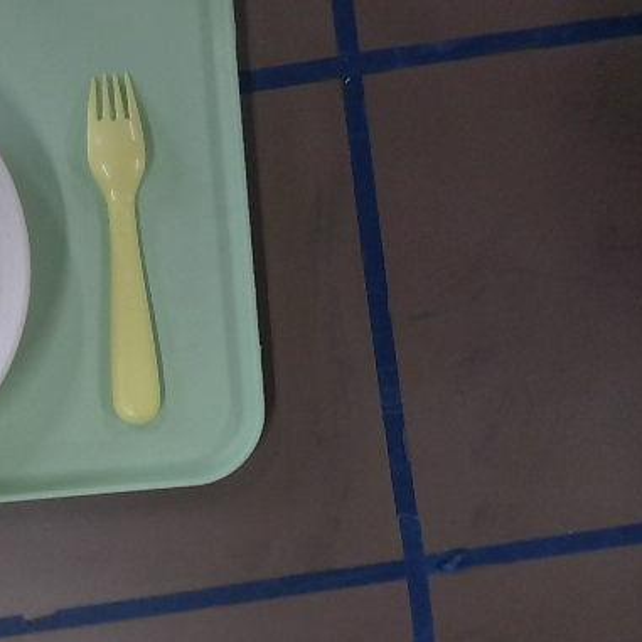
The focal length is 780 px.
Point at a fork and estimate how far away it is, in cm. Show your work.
Pixel: (113, 122)
Opposite edges: (112, 77), (133, 423)
Size in pixels = √((133 - 112)² + (423 - 77)²) = 347 px
Real size ≈ 15.8 cm
Distance from the camera = focal length × real size / size in pixels = 780 × 15.8 / 347 = 35.5 cm
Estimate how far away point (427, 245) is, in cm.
36.5
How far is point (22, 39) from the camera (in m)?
0.354
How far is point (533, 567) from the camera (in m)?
0.381
